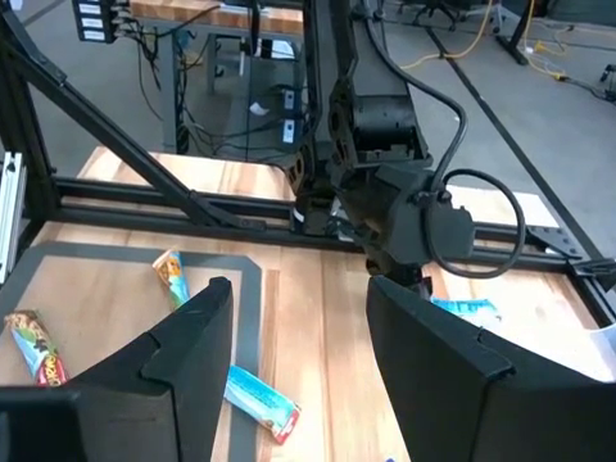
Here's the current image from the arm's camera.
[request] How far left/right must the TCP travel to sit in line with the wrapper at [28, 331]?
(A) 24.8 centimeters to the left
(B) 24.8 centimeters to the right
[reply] A
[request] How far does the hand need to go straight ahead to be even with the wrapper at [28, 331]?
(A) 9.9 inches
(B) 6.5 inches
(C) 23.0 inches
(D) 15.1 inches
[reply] A
